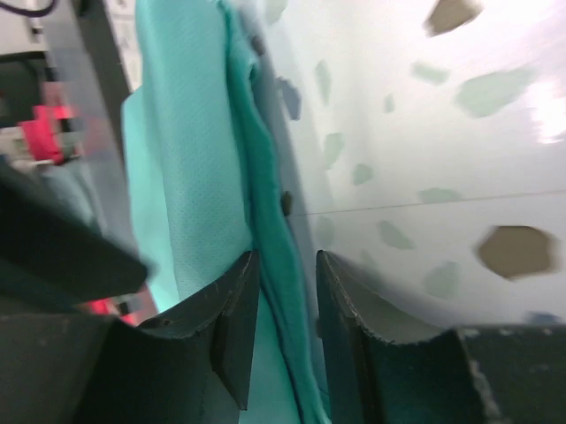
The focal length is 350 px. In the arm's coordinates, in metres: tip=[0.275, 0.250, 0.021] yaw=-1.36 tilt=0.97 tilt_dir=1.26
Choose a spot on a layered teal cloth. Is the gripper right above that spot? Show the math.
Layered teal cloth: at (201, 161)
Spot straight below the gripper: (312, 248)
Offset right in the image ≈ -0.024 m
Offset up in the image ≈ 0.042 m
Image right, in the arm's axes = (cos(yaw), sin(yaw)) = (cos(-1.36), sin(-1.36)) = (0.209, -0.978)
Image up, in the arm's axes = (-sin(yaw), cos(yaw)) = (0.978, 0.209)
Move = offset right × image right + offset up × image up = -0.024 × (0.209, -0.978) + 0.042 × (0.978, 0.209) = (0.036, 0.032) m
Goal = tip + move = (0.275, 0.250) + (0.036, 0.032) = (0.311, 0.282) m
Distance to move = √(0.036² + 0.032²) = 0.048 m
Lined up (within 0.02 m)? 0.048 ≥ 0.02, so no
